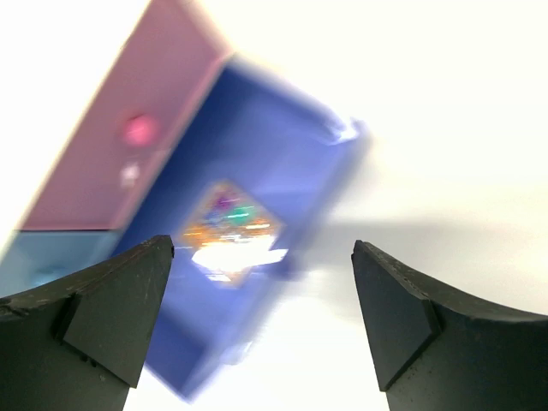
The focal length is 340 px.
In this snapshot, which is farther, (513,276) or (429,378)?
(513,276)

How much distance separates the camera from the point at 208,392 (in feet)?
0.999

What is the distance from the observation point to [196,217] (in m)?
0.317

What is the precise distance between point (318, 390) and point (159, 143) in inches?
9.16

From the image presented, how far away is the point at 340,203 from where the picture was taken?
0.933ft

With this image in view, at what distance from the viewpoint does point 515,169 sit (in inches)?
9.95

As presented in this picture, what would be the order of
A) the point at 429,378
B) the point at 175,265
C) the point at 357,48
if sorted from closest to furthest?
the point at 429,378 < the point at 357,48 < the point at 175,265

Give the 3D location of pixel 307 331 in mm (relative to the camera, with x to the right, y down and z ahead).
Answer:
(29, 104, 285)

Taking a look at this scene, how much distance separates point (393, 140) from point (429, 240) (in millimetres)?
85

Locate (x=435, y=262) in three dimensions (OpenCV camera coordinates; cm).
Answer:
(12.7, 4.2, 26.3)

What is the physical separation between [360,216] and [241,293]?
12.4 centimetres

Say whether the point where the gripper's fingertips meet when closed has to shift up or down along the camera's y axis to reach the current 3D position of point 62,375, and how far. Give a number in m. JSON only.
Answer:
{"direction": "down", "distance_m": 0.021}

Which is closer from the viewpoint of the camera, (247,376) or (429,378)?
(429,378)

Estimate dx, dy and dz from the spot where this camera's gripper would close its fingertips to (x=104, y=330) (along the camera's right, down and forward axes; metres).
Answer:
(-0.041, 0.017, -0.056)

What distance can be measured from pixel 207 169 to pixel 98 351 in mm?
239

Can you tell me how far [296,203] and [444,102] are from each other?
0.475 ft

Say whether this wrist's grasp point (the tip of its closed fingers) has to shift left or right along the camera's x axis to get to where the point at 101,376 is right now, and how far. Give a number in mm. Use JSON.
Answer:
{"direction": "left", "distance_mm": 42}

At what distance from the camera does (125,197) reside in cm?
22.0

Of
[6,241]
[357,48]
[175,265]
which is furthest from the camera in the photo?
[175,265]

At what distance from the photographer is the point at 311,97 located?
296 millimetres

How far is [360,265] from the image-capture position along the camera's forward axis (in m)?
0.136

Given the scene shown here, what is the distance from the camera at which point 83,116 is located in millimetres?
160

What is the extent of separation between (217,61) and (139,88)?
0.062 metres

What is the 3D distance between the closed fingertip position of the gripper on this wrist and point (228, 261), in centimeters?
16.4

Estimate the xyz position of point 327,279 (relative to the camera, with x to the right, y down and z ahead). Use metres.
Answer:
(0.045, 0.060, 0.283)

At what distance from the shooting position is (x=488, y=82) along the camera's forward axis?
26.1cm

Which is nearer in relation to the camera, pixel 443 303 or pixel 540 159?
pixel 443 303
